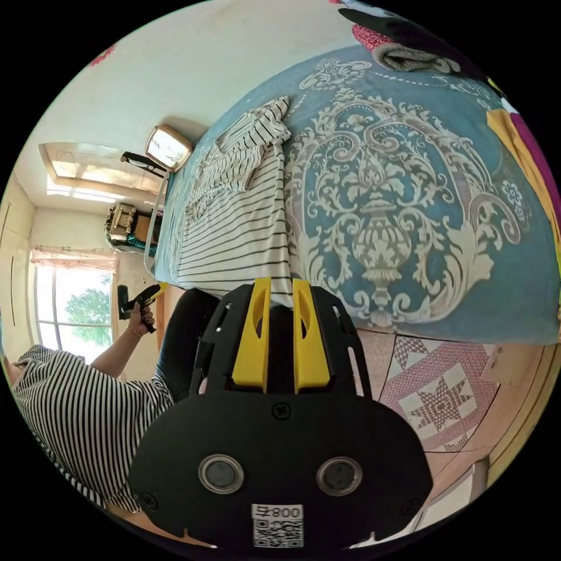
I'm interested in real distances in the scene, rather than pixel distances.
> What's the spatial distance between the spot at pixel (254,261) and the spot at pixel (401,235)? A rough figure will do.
Approximately 0.23 meters.
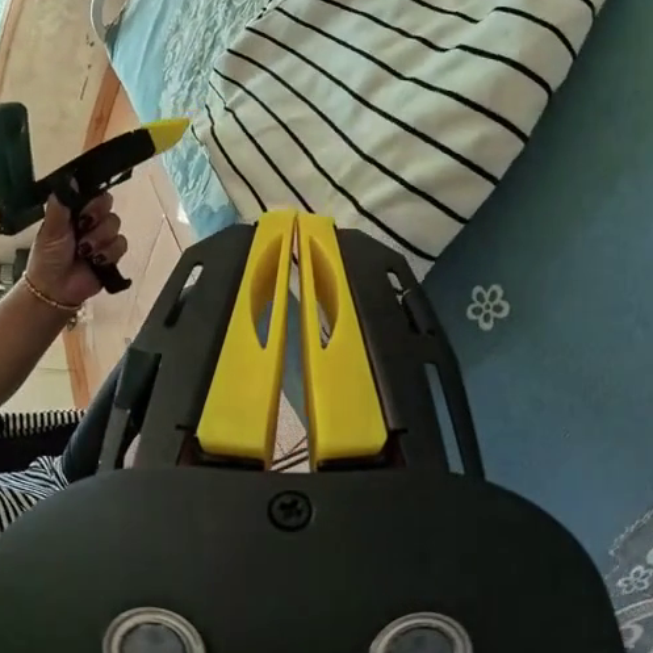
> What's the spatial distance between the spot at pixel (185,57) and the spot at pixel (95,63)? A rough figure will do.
Approximately 2.91 meters.
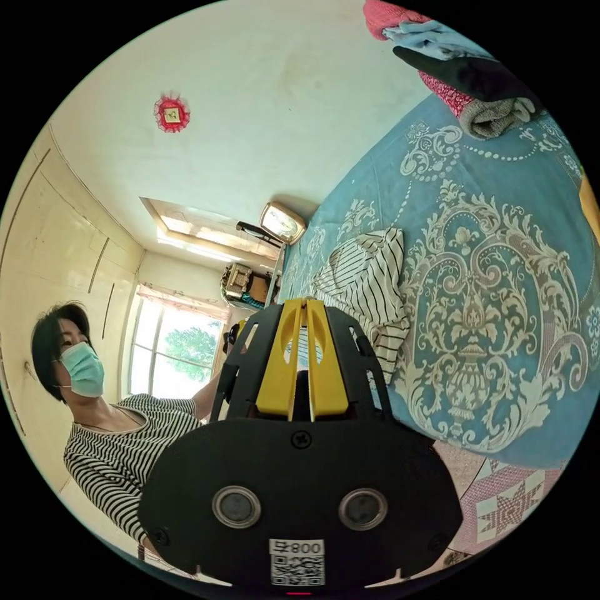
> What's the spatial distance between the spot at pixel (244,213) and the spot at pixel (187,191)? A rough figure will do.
Approximately 0.58 meters.
